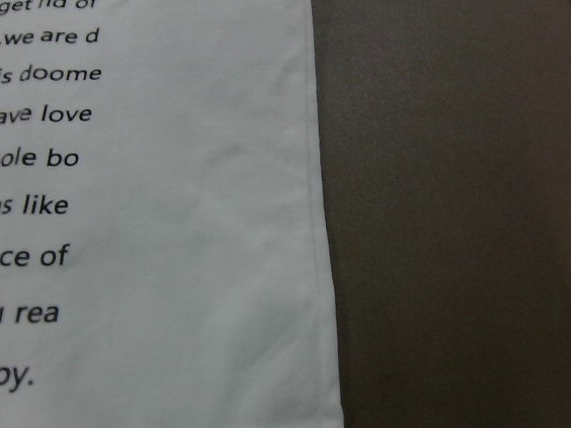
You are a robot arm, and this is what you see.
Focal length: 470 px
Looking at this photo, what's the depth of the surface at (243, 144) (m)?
Close to 0.204 metres.
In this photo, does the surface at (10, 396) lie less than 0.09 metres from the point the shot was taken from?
No.
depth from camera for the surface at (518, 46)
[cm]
Approximately 22.1 centimetres.
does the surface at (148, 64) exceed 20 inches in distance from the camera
No.
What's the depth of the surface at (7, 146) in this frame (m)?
It's 0.206 metres away.
